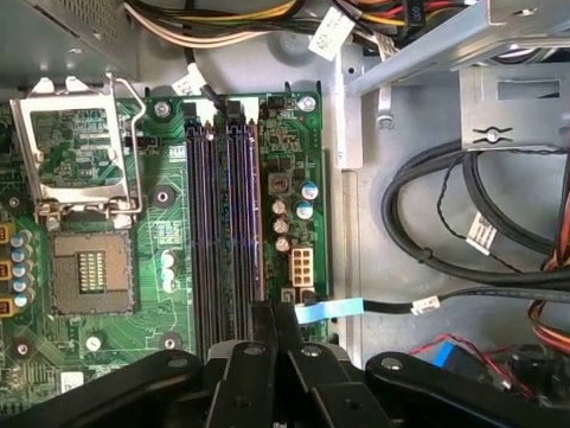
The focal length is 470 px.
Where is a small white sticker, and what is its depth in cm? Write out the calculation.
Position in the image: (335, 26)
Edges: (320, 54), (343, 14)
Span in pixels = sqrt((343 - 320)^2 + (54 - 14)^2) = 46 px
Physical span ≈ 2.0 cm
Depth = focal length * physical span / span in pixels = 470 * 2.0 / 46 = 20.4 cm
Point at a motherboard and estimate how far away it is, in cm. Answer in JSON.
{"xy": [0, 302], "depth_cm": 22.9}
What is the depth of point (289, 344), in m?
0.126
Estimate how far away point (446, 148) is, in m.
0.236
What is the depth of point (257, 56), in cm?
24.2
